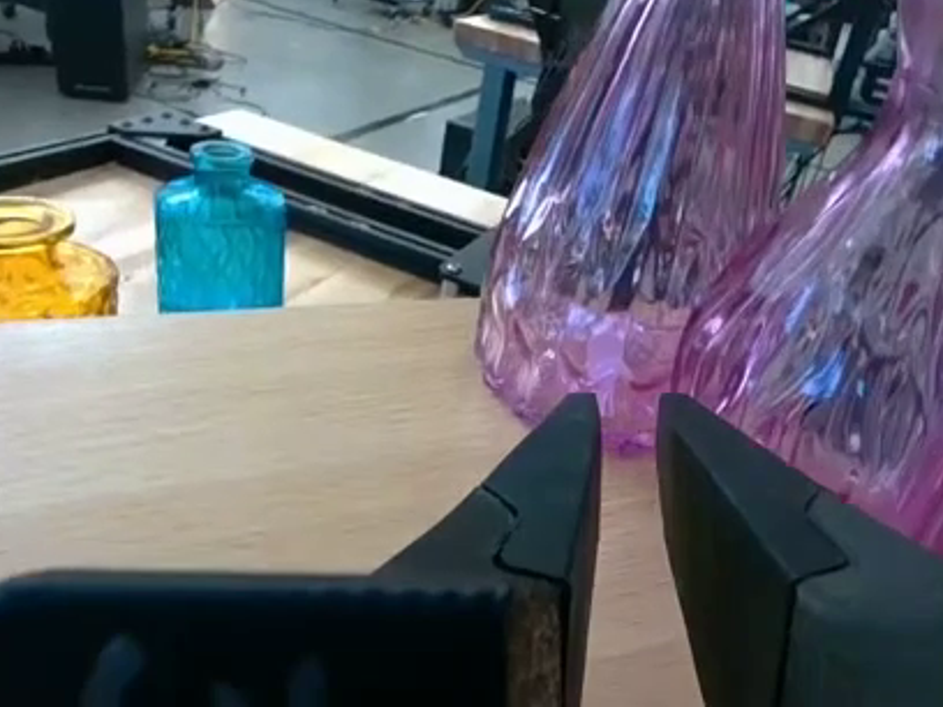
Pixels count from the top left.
Tell me whether the pink vase at 643,195 is left or right of the yellow vase at 12,271 in the image.
(a) left
(b) right
b
Toward the yellow vase at 12,271: does the pink vase at 643,195 go closer to the camera or farther from the camera?
(a) farther
(b) closer
a
Which vertical direction in the image takes the gripper toward the pink vase at 643,195, down or up?
(a) up
(b) down
a
